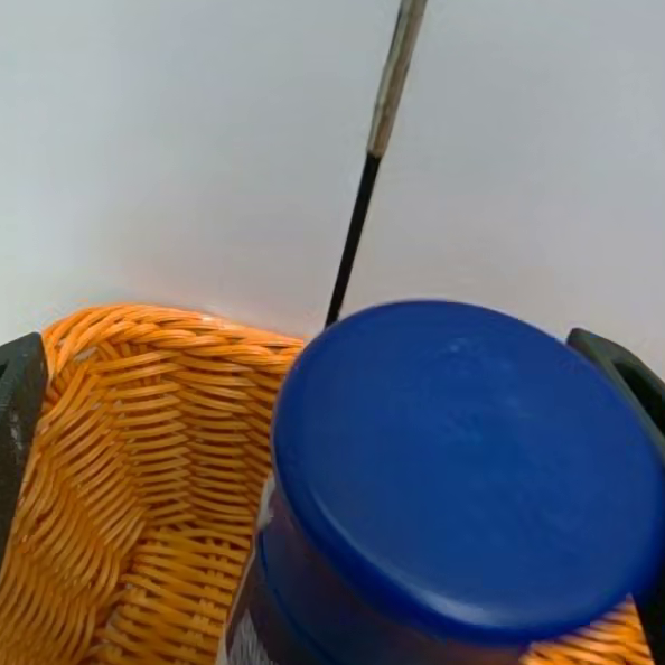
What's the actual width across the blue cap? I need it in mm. 48 mm, roughly.
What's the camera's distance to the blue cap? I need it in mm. It's 86 mm away.
